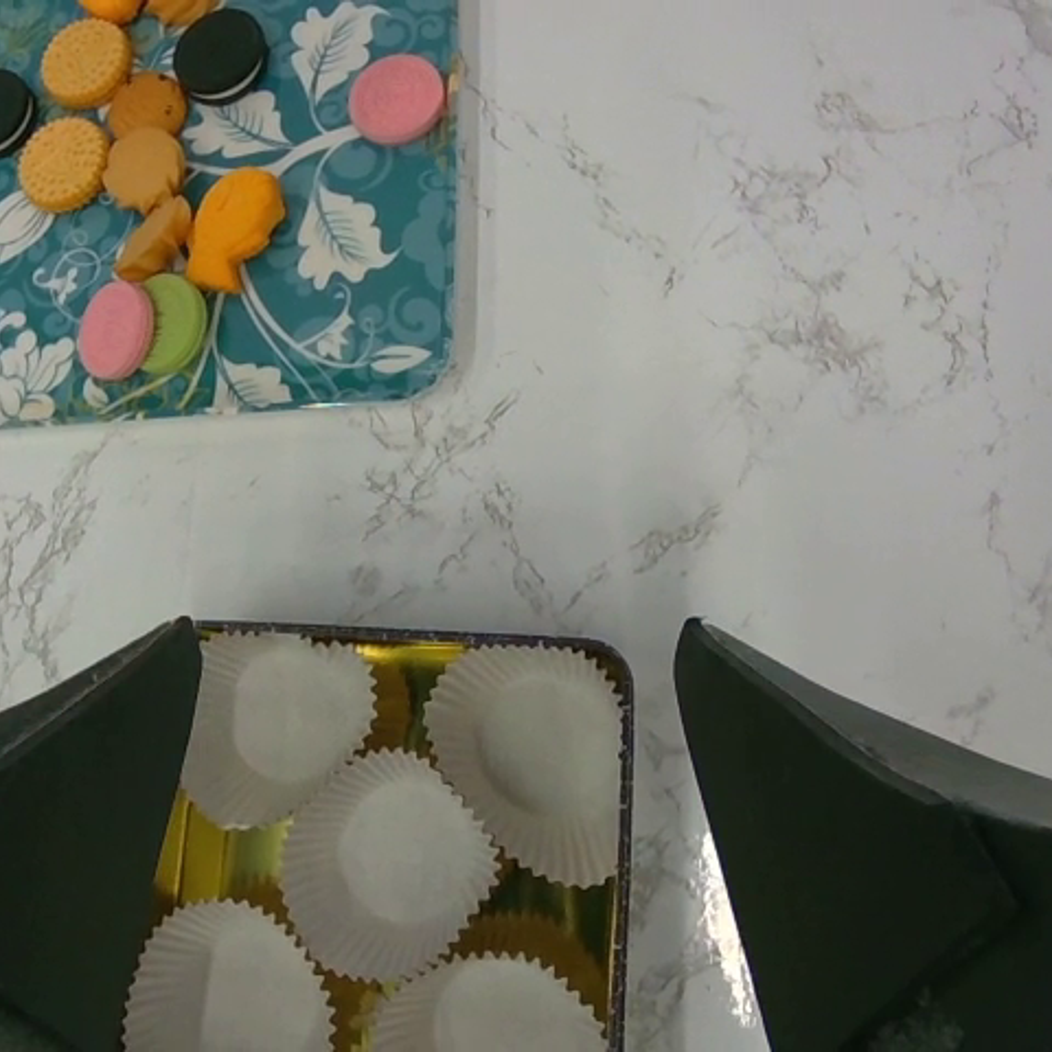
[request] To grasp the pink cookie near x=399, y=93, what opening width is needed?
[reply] About 4.4 centimeters
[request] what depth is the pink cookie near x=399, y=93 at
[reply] About 38.3 centimeters
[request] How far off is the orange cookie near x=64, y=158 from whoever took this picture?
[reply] About 40.8 centimeters
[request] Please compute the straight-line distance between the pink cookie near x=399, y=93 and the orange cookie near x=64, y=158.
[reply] About 16.5 centimeters
